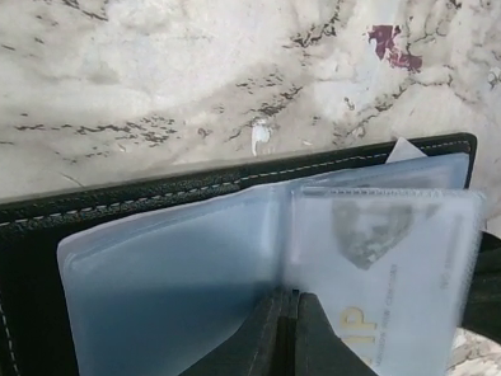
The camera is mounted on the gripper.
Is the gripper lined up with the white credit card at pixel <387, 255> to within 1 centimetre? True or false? False
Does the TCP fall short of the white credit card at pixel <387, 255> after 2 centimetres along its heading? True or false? False
